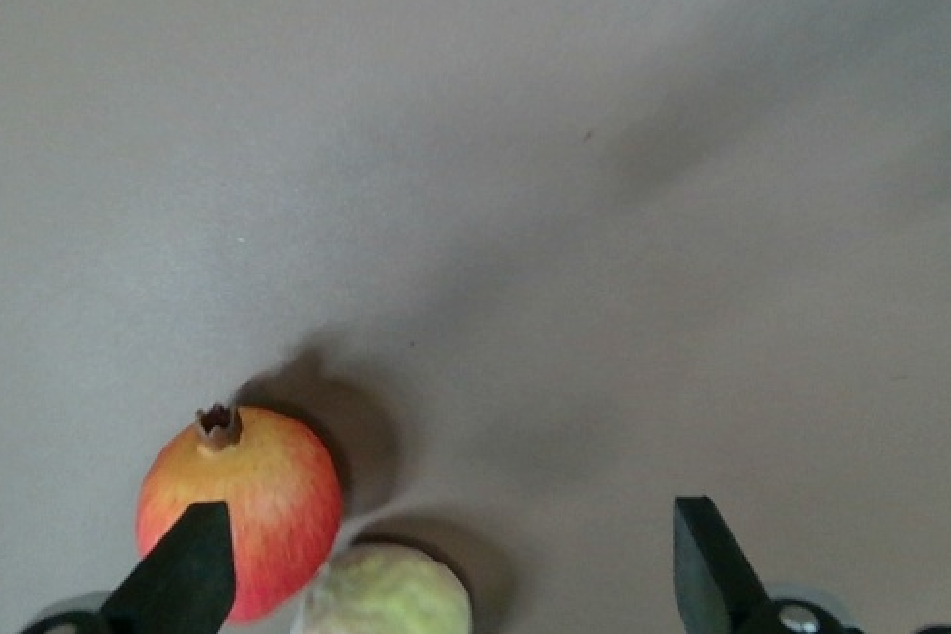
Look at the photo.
What movement along the gripper's own three axes takes its tips to the blushed green fruit located at [385, 619]? Answer in centimetres. Answer in a sentence.
For the tool tip to get to the blushed green fruit located at [385, 619], move it 3.3 centimeters to the left, 10.0 centimeters down and 11.2 centimeters forward.

